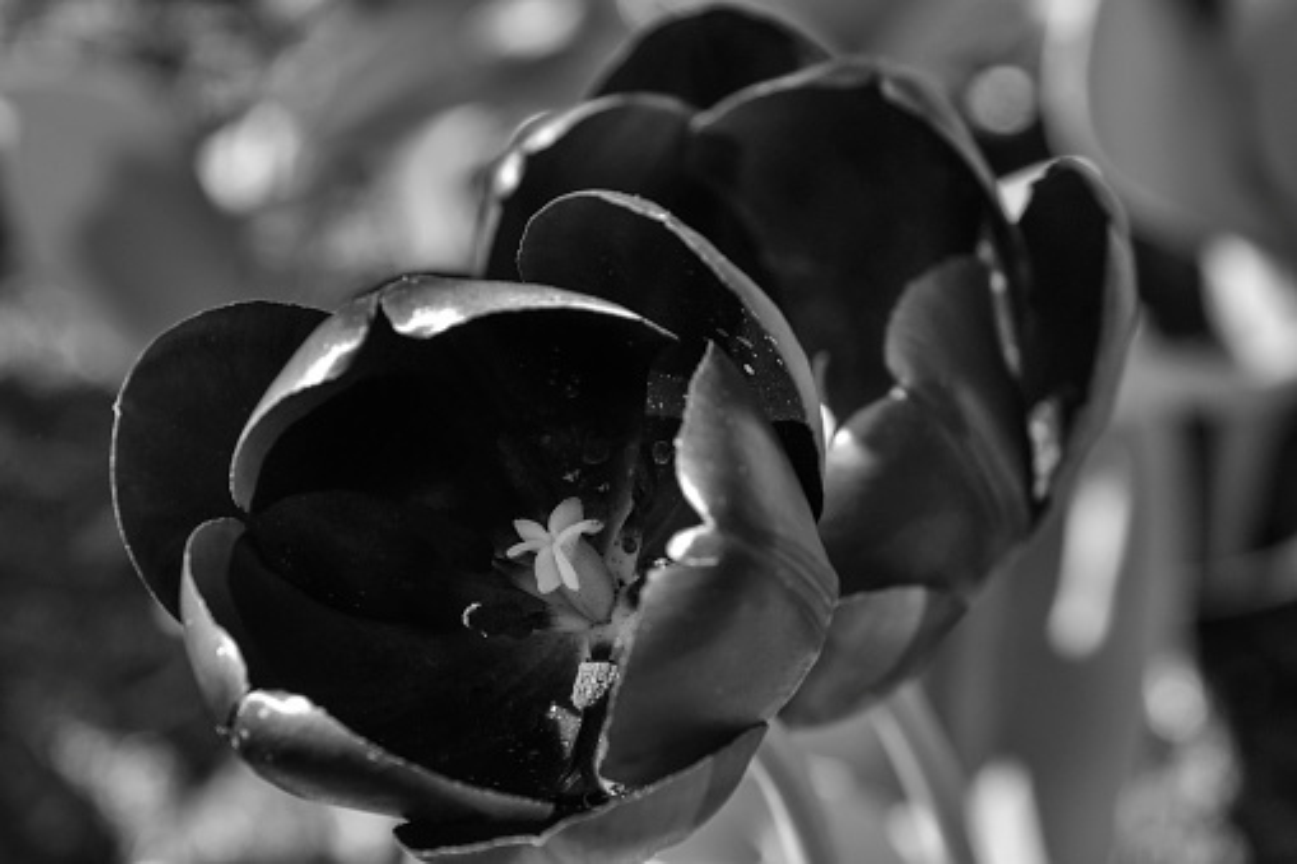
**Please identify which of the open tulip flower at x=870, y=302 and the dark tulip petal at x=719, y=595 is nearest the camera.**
dark tulip petal

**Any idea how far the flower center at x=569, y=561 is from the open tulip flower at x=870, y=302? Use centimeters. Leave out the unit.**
5.2

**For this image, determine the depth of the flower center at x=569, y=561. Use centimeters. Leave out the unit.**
35.2

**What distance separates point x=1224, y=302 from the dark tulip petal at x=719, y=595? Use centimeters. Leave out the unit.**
24.4

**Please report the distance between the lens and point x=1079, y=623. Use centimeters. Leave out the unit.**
46.9

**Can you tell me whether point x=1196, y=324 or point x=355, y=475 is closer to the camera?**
point x=355, y=475

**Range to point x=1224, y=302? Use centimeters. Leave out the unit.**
53.5

